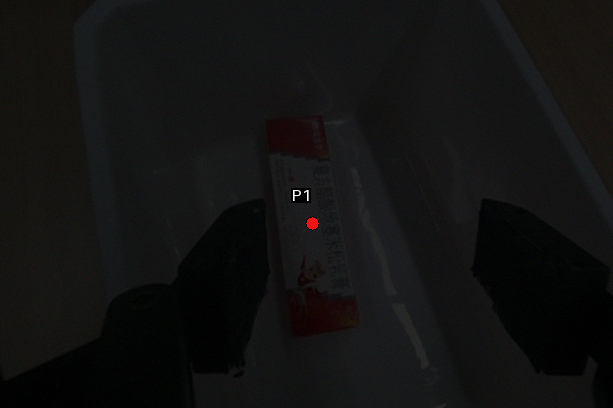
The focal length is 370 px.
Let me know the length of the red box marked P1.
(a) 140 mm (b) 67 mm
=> a
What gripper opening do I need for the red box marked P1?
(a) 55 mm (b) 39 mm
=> b
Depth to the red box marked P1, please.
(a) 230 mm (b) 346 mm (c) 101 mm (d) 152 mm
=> a
